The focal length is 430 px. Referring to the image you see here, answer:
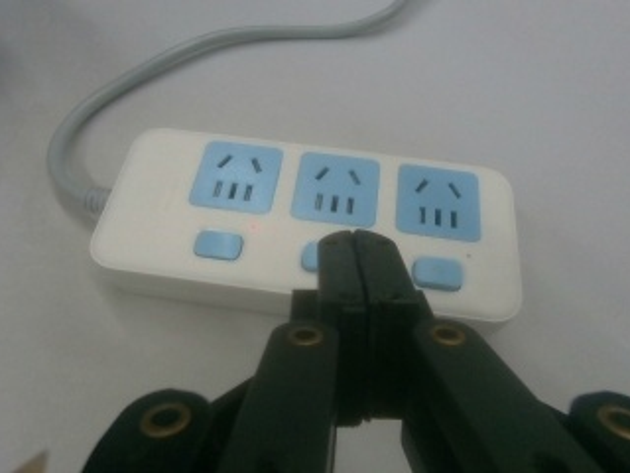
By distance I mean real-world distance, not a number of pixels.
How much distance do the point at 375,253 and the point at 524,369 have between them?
0.360ft

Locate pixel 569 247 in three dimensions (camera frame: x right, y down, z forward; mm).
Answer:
(120, 5, 201)

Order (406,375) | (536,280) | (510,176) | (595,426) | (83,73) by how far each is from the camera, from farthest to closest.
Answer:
(83,73) → (510,176) → (536,280) → (406,375) → (595,426)

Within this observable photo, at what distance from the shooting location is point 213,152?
18.4 centimetres

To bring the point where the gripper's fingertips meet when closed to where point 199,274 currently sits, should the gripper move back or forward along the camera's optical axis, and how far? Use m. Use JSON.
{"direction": "forward", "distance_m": 0.046}

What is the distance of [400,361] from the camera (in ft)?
0.27

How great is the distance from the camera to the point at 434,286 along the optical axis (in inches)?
6.21

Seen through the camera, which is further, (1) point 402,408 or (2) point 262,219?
(2) point 262,219

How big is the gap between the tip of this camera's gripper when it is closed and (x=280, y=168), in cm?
8.0

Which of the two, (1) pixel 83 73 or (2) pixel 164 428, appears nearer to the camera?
(2) pixel 164 428

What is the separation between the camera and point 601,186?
217 millimetres

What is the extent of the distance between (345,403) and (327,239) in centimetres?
5.1

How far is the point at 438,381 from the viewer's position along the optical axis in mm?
63

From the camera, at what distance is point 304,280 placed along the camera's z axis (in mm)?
158

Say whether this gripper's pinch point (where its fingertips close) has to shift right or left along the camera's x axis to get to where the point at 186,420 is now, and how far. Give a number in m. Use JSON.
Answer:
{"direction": "left", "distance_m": 0.026}

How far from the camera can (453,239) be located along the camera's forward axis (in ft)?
0.55

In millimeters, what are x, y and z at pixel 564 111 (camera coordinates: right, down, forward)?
(141, -71, 241)

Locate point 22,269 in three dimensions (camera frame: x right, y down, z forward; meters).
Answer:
(-0.129, 0.014, 0.188)

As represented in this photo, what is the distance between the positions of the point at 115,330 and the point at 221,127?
11.5cm

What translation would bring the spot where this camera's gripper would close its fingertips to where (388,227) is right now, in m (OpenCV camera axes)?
(0.020, -0.010, 0.056)

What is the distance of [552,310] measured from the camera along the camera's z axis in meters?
0.19

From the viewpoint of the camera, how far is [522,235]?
0.20 metres

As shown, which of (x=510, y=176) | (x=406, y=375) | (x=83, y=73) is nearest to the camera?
(x=406, y=375)

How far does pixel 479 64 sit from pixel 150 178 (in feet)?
0.66

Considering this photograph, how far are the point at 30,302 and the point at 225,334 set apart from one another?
0.279ft

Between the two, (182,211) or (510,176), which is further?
(510,176)

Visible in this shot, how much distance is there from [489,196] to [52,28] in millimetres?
273
